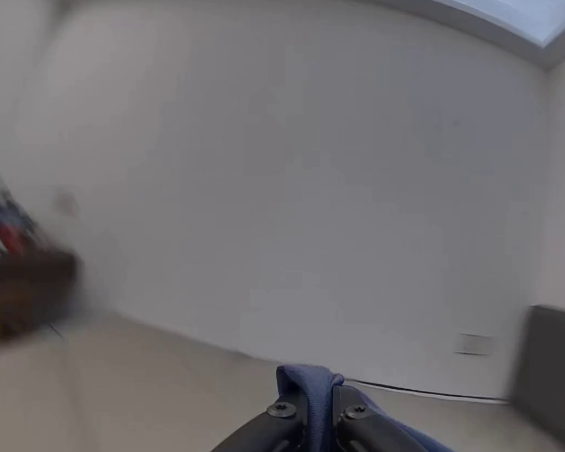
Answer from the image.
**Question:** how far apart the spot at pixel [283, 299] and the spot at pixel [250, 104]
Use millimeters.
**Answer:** 905 mm

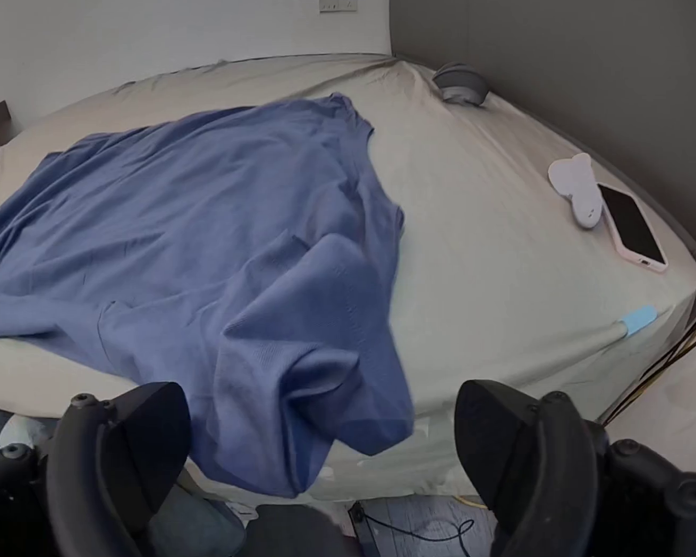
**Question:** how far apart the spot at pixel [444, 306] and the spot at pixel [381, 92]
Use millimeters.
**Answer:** 541 mm

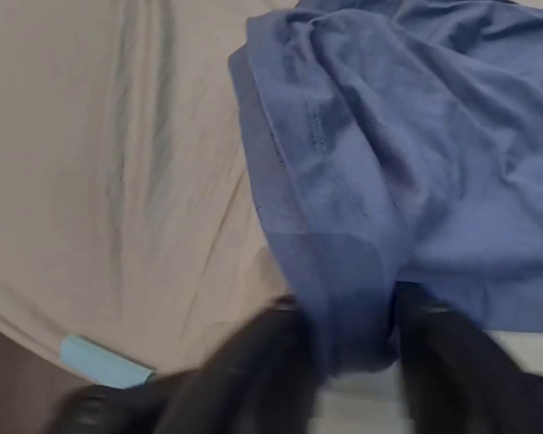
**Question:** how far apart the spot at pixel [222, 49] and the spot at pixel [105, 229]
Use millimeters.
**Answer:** 146 mm

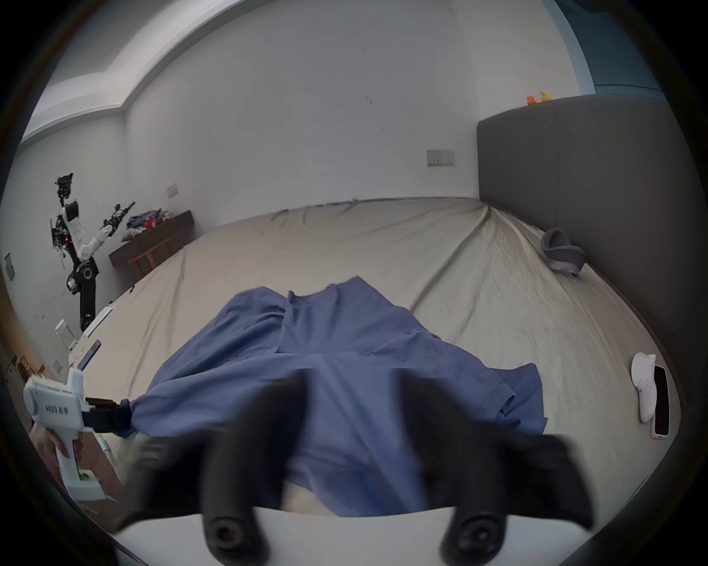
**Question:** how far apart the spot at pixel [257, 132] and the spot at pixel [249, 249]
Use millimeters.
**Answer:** 948 mm

